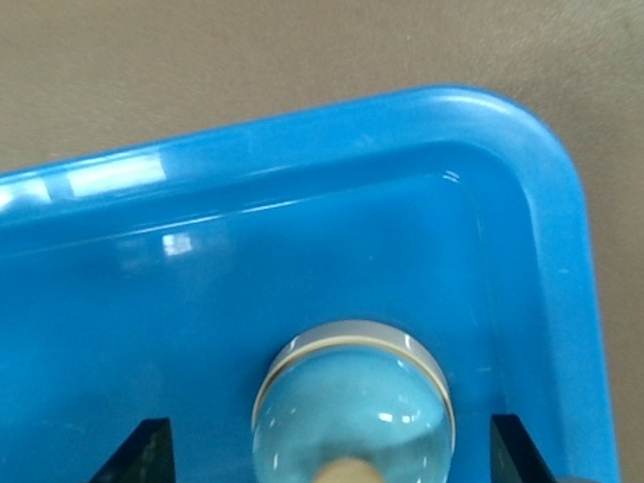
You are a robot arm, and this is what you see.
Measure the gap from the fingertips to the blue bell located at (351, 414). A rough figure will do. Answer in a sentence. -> The distance separating the blue bell located at (351, 414) from the fingertips is 2 cm.
